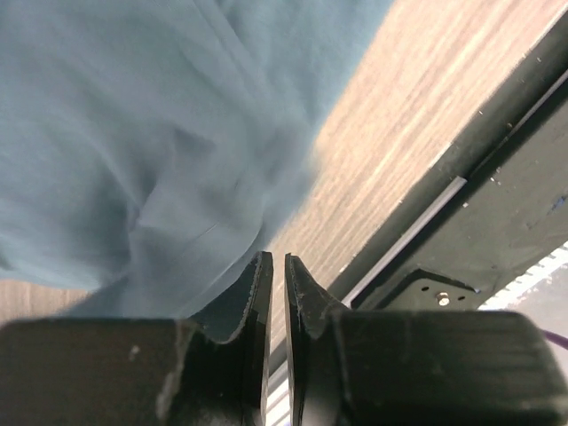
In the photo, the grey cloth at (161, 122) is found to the left of the gripper.
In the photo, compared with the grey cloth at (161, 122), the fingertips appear lower.
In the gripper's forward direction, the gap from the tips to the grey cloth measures 6.1 centimetres.
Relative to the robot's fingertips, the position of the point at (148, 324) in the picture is lower.
